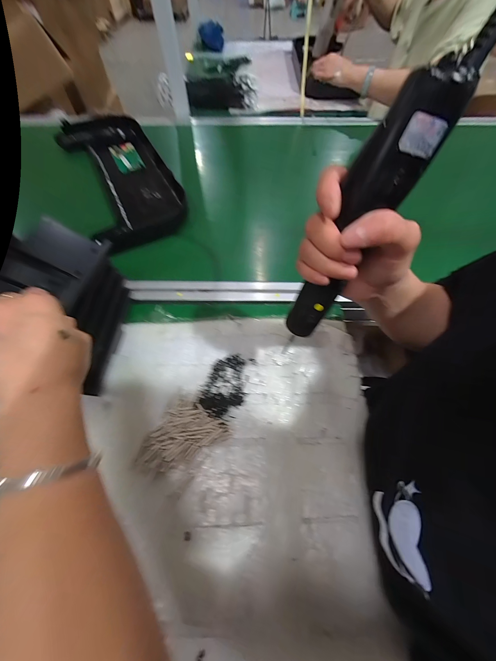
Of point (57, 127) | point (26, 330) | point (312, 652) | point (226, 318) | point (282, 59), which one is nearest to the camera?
point (26, 330)

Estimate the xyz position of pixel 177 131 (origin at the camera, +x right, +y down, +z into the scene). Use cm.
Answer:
(-20.2, -57.5, 70.3)

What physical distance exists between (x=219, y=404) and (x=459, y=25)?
1051mm

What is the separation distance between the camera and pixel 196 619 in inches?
8.87

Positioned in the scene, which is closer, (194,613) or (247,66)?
(194,613)

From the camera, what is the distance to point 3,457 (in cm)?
14.4

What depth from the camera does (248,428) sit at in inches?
12.15

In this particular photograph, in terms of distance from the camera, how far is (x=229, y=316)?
1.284ft

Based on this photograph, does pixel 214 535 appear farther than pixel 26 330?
Yes

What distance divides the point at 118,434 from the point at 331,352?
11.97 inches

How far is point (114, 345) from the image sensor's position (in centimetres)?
36.2

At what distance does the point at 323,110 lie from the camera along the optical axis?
75.5cm

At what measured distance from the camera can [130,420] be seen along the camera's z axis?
1.030 feet

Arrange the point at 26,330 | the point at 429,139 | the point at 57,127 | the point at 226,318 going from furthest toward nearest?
the point at 57,127
the point at 226,318
the point at 26,330
the point at 429,139

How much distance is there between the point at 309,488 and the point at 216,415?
0.446 feet

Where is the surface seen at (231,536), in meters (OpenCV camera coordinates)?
(-0.018, 0.216, 0.256)

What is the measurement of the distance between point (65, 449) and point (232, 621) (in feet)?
0.757

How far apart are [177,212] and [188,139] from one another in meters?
0.397

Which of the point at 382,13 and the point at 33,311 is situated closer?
the point at 33,311

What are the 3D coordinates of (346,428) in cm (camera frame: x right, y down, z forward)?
(12.4, 12.3, 30.6)

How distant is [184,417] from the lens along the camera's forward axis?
1.010 ft

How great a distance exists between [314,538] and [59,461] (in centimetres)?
25.6

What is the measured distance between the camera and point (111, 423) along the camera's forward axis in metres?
0.314
